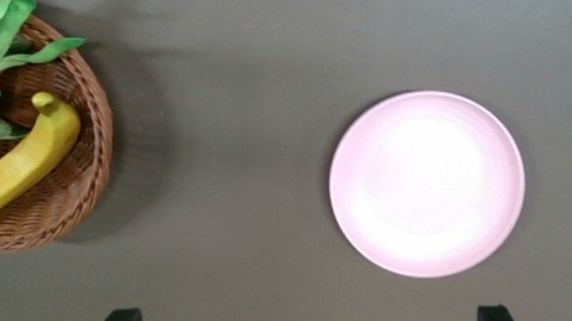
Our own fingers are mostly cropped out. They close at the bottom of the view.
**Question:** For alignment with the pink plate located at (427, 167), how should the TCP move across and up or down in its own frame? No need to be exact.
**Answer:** 97 mm right / 47 mm down

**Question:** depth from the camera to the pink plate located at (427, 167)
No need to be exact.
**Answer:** around 587 mm

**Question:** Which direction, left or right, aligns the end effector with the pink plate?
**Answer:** right

